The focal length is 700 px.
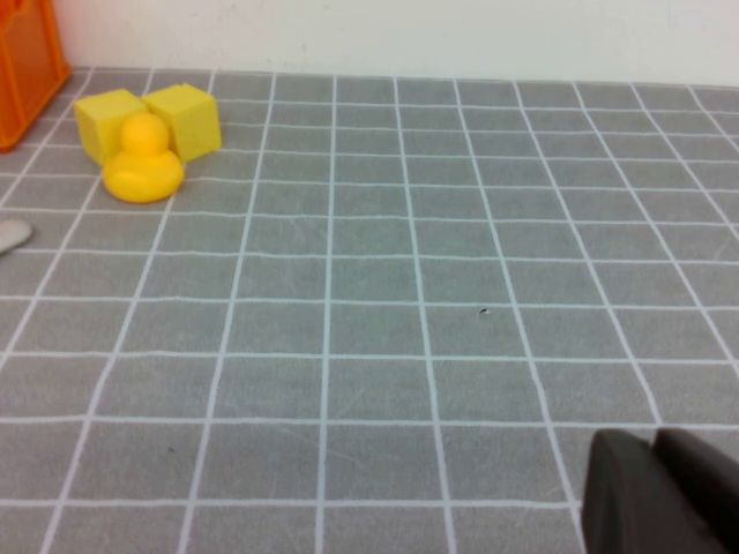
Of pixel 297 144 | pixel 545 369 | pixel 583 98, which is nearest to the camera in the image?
pixel 545 369

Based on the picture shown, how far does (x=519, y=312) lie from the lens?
36.8cm

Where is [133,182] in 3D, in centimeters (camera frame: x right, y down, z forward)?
(-13.6, -6.4, 41.0)

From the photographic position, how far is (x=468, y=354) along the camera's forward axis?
1.123 ft

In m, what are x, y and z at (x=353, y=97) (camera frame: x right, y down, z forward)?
(-0.011, -0.151, 0.545)

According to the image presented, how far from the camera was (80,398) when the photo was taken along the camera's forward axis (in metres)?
0.309

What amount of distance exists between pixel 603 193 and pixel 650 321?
0.123 meters

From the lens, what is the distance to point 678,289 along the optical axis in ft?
1.285

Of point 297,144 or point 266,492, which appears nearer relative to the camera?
point 266,492

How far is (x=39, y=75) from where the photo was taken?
1.598 ft

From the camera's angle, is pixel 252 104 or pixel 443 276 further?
pixel 252 104

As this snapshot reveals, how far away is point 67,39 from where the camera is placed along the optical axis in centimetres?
54.3

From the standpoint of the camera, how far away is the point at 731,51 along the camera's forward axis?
582 mm

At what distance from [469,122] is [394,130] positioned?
0.060m

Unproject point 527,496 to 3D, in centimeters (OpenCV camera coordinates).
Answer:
(6.4, 8.3, 28.4)

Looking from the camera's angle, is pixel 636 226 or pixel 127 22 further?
pixel 127 22

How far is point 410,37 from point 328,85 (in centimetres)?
7.5

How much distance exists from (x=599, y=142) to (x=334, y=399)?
314mm

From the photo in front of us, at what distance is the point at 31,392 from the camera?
30.9 cm

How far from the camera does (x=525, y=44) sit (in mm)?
568

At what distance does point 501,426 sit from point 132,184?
25.2cm

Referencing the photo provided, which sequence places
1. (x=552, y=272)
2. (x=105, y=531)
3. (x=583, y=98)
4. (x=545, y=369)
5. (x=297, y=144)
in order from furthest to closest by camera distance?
1. (x=583, y=98)
2. (x=297, y=144)
3. (x=552, y=272)
4. (x=545, y=369)
5. (x=105, y=531)

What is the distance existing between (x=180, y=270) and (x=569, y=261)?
0.219 meters
